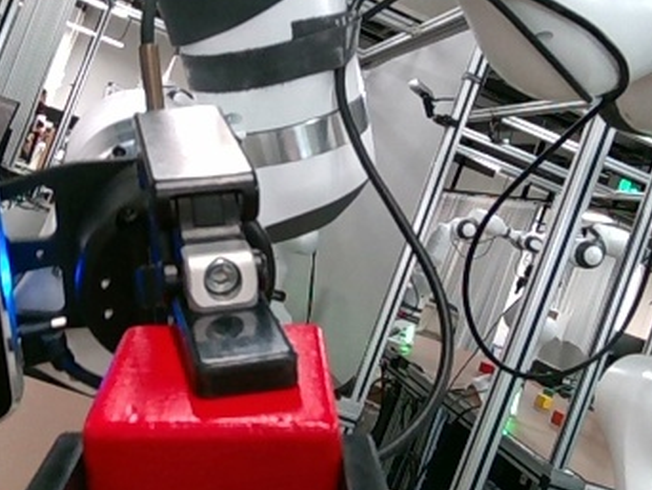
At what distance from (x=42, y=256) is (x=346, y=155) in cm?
19.8

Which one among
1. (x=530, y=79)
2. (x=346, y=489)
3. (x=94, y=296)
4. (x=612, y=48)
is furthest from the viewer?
(x=530, y=79)

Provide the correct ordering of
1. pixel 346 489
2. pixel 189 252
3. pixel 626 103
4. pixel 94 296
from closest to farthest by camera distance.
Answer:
pixel 346 489
pixel 189 252
pixel 94 296
pixel 626 103

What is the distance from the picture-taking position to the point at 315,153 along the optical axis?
15.42 inches

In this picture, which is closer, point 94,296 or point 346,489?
point 346,489

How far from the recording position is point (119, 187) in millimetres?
249

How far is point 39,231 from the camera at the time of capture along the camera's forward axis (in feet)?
0.854

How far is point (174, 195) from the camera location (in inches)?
6.34

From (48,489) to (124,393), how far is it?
0.94 inches

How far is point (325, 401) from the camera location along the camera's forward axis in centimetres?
15.4

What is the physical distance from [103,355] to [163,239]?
113 millimetres

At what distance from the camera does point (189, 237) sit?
0.534ft

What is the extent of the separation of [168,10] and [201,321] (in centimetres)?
26.3

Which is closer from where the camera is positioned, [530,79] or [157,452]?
[157,452]

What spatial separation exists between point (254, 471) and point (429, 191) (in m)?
2.112

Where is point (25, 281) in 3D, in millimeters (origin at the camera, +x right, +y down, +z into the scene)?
(-104, 13, 248)

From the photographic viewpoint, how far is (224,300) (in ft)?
0.530

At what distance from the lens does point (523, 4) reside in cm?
45.9

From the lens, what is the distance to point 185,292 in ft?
0.533

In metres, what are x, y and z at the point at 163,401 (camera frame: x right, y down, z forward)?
(-0.033, 0.031, 0.149)

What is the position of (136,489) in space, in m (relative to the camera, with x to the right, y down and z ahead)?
(-0.037, 0.047, 0.144)

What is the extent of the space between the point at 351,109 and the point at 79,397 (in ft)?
3.119
